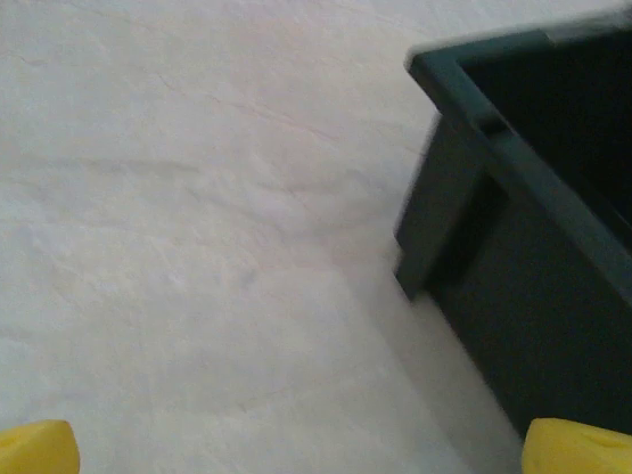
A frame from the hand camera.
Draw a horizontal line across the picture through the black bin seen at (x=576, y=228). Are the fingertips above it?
No.
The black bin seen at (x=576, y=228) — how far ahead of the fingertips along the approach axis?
About 19 mm.
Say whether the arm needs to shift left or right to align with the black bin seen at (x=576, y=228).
Right.
